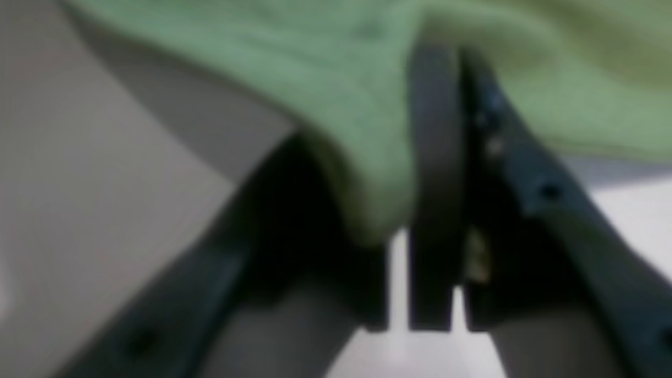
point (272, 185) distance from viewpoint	0.09 m.
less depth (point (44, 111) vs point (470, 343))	Point (44, 111).
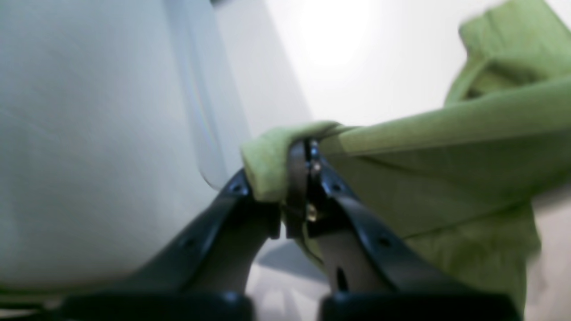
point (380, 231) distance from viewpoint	0.07 m.
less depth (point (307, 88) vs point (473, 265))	Point (473, 265).
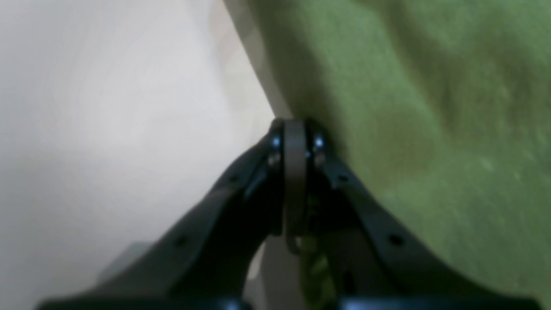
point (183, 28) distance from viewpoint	0.11 m.
